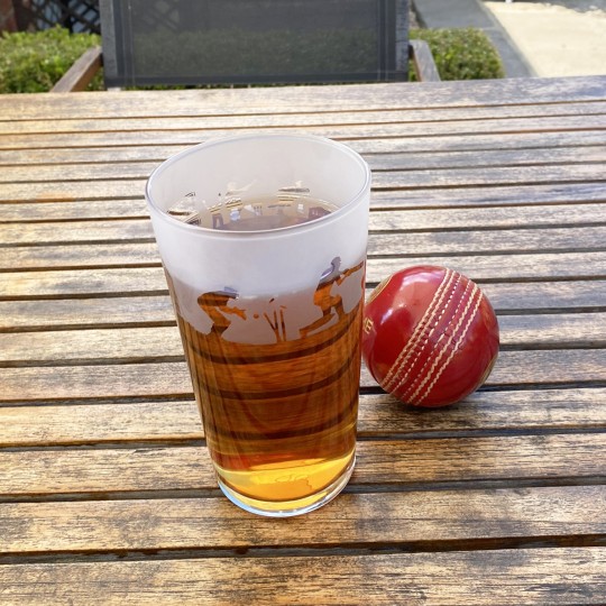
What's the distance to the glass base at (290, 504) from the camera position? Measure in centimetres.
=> 55.7 cm
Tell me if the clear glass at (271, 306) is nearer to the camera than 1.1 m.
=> yes
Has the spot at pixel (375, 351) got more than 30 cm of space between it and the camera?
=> yes
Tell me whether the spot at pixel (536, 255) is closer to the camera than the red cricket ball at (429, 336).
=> no
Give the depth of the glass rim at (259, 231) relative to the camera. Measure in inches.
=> 18.4 in
